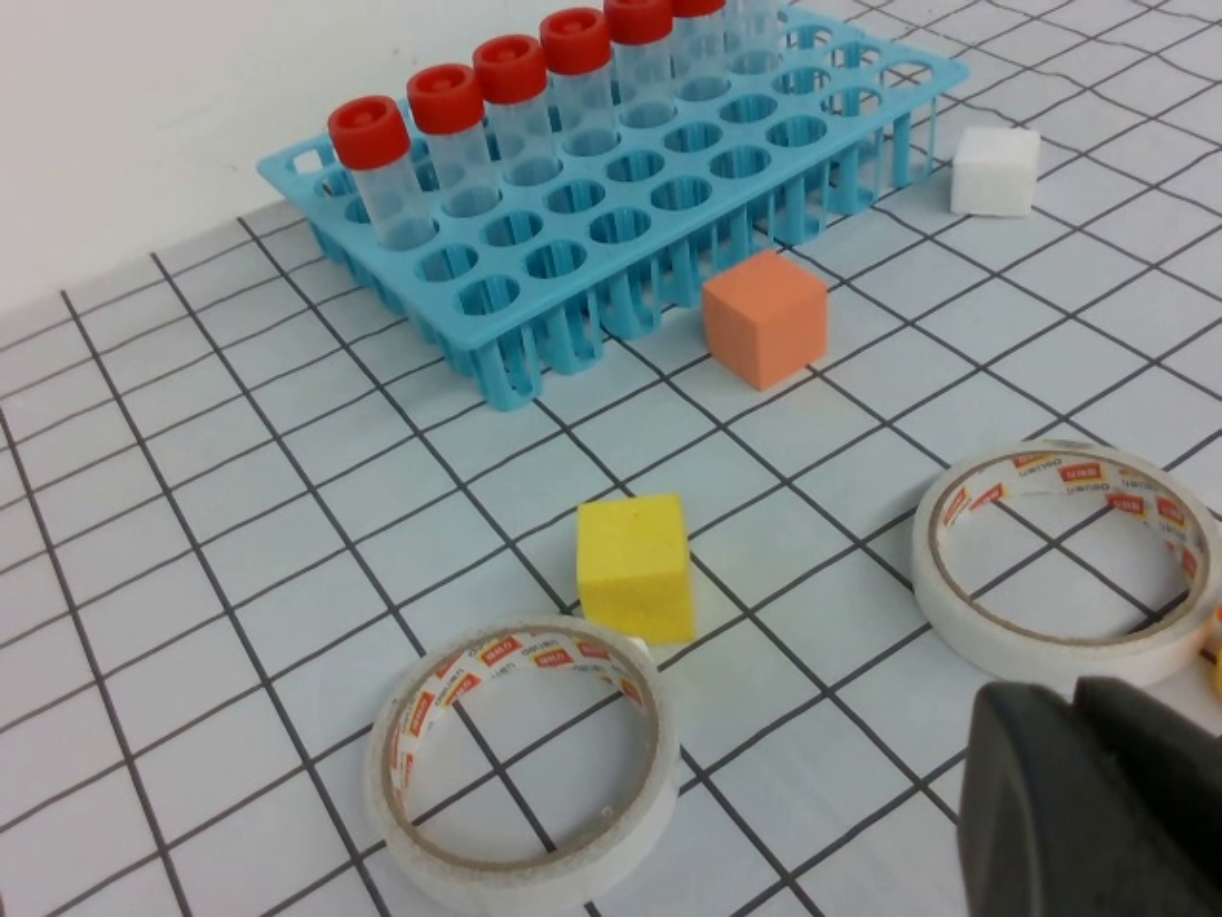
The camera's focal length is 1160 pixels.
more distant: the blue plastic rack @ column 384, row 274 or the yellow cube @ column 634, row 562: the blue plastic rack
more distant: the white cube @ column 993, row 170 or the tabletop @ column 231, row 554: the white cube
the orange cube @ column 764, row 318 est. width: 5.4 cm
